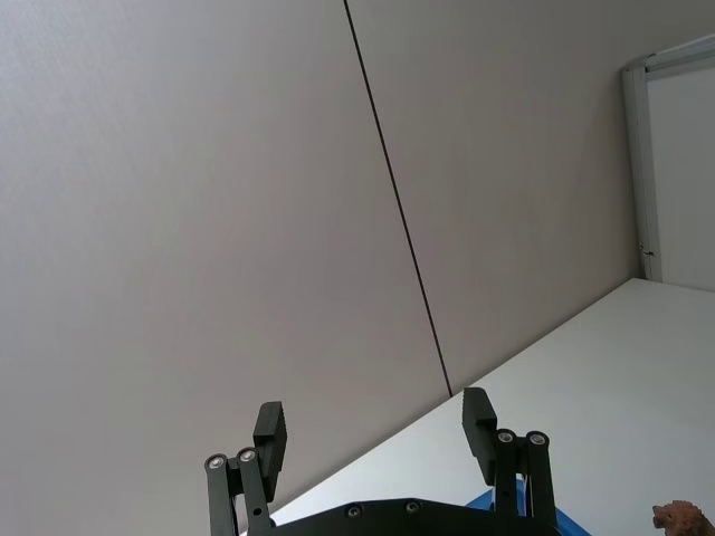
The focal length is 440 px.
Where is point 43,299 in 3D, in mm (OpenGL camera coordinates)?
(-281, -34, -387)

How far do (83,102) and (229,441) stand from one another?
0.37 metres

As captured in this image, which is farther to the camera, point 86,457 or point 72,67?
point 86,457

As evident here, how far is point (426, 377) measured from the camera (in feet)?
1.99

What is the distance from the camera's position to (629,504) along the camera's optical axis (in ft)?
1.32

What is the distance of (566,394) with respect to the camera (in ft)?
1.81

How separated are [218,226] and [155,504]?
0.29m

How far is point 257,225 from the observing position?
0.47m

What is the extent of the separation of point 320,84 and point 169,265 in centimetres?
24.8

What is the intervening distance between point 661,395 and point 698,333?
0.15 meters

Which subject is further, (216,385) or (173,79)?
(216,385)

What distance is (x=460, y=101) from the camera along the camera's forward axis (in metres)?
0.56

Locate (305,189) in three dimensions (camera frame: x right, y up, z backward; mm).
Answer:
(-59, 80, -487)

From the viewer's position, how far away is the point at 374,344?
55.9 cm

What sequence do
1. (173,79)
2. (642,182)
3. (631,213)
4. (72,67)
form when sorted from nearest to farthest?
1. (72,67)
2. (173,79)
3. (642,182)
4. (631,213)

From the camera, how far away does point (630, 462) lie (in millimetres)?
442

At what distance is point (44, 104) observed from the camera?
0.37m

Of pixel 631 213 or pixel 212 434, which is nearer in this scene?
pixel 212 434

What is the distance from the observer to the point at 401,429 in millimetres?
600

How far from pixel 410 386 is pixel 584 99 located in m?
0.49

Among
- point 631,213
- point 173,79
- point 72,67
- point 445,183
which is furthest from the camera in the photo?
point 631,213

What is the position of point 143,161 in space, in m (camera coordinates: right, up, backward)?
(-0.202, 0.094, -0.409)

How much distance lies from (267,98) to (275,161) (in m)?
0.06
